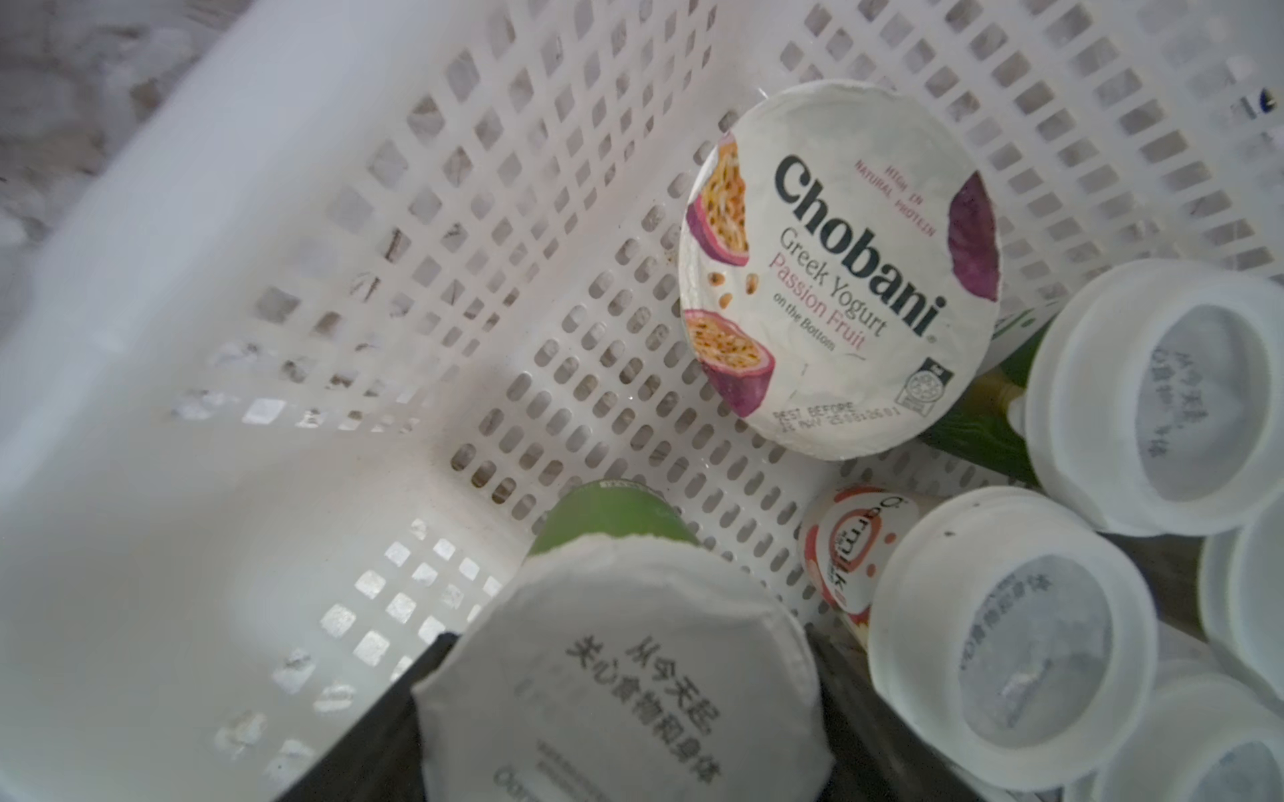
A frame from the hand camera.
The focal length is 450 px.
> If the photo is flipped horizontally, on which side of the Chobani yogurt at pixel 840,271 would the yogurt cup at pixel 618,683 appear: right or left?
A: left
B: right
B
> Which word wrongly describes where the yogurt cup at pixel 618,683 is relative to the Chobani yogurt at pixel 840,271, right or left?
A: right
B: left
A
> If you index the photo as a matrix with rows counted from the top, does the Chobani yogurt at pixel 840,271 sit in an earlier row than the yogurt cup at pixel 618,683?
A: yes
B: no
A
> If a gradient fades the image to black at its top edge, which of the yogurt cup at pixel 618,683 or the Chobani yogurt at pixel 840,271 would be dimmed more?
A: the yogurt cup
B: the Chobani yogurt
B
